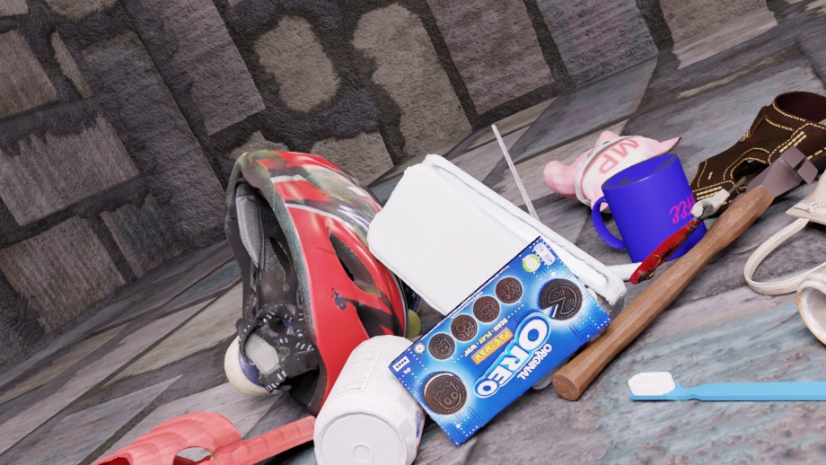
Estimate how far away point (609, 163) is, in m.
1.015
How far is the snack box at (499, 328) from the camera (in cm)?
61.1
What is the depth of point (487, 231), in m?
0.629
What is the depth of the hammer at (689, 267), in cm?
67.5
